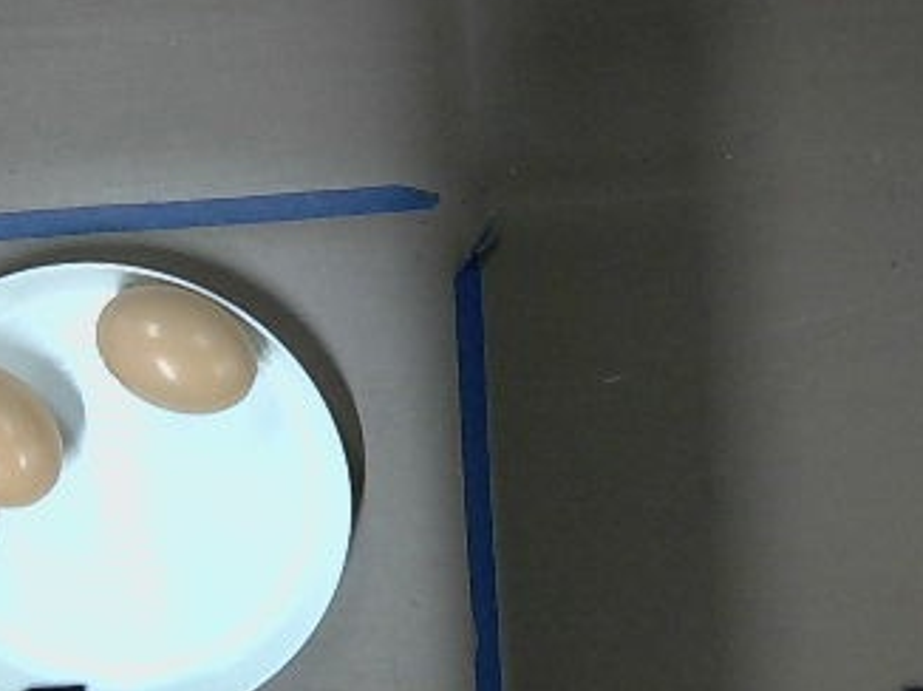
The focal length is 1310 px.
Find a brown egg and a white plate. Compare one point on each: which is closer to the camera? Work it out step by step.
Brown egg: pixel (168, 338), depth ≈ 45.1 cm
White plate: pixel (174, 570), depth ≈ 50.1 cm
Depths: 45.1 < 50.1
Answer: brown egg
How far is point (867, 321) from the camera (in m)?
0.476
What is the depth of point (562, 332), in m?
0.480
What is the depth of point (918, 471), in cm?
48.9
